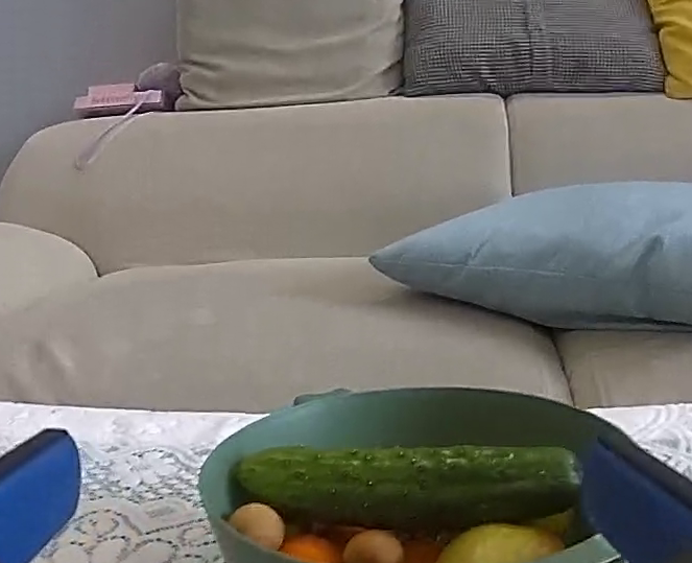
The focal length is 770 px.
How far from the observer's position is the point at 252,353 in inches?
30.61

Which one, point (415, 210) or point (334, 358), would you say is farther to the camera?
point (415, 210)

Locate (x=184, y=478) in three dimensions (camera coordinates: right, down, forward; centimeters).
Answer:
(-11.0, 13.5, 51.8)

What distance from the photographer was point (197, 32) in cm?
144.5

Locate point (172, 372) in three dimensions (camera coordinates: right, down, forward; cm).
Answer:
(-16.8, 8.9, 74.6)

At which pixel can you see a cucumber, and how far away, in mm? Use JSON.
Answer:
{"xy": [409, 482], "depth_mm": 336}

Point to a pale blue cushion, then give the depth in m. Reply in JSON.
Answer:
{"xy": [597, 255], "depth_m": 0.764}

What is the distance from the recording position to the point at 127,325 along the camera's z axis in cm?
88.2

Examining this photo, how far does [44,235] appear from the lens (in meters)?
1.368

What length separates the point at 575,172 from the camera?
129.8 cm

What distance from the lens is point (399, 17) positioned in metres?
1.439

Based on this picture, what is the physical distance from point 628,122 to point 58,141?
108.0 centimetres

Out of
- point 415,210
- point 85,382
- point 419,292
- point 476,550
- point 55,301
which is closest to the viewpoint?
point 476,550

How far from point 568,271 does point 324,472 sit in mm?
501

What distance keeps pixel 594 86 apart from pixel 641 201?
0.592 meters

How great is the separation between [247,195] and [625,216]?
2.468 feet

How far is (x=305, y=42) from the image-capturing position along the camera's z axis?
142.1cm

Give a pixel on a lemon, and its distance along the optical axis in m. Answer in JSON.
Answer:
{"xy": [493, 547], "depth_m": 0.300}

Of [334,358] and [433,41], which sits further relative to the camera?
[433,41]

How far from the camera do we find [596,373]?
2.342 feet

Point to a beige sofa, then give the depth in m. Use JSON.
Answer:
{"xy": [263, 197], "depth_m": 1.369}
